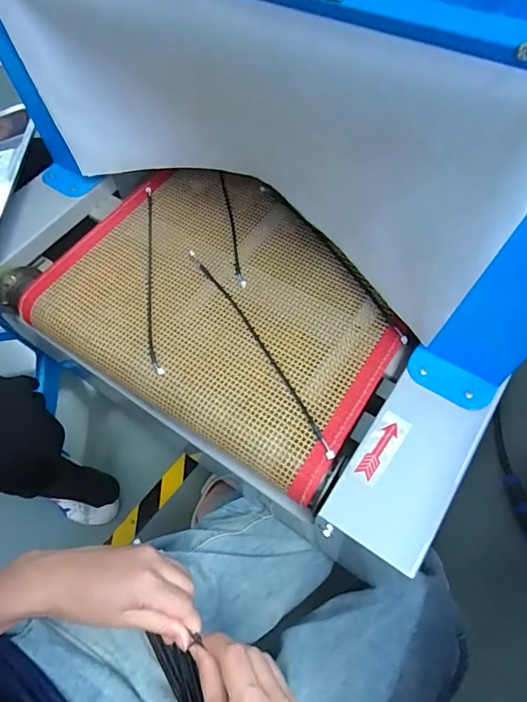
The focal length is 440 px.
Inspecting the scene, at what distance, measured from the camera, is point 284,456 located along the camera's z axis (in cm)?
40.3

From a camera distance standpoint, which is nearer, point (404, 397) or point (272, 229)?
point (404, 397)

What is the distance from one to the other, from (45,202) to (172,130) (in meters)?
0.222

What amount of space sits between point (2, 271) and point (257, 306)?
30.3cm

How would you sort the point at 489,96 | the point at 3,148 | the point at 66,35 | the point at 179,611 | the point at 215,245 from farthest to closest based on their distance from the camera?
1. the point at 3,148
2. the point at 215,245
3. the point at 66,35
4. the point at 179,611
5. the point at 489,96

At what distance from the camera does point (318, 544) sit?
521mm

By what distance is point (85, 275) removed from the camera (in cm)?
51.7

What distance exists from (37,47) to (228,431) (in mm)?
439

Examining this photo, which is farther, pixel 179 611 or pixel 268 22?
pixel 179 611

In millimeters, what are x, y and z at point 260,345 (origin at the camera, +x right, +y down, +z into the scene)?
(-3, -6, 461)

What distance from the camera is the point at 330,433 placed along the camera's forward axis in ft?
1.337

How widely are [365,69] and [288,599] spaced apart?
1.640 ft

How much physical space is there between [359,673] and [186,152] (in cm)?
54.9

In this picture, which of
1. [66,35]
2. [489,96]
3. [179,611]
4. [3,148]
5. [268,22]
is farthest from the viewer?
[3,148]

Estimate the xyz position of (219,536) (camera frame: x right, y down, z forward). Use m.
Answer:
(-0.049, 0.207, 0.493)

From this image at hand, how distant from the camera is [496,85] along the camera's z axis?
227 mm

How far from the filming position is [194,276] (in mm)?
506

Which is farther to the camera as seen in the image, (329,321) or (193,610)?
(329,321)

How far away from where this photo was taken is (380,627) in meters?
0.429

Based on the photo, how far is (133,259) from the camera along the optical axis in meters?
0.523

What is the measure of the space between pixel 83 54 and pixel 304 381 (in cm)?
37.3

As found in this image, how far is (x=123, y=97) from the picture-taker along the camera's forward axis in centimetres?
43.4

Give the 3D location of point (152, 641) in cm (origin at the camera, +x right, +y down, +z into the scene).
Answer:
(-10.2, 26.7, 40.7)
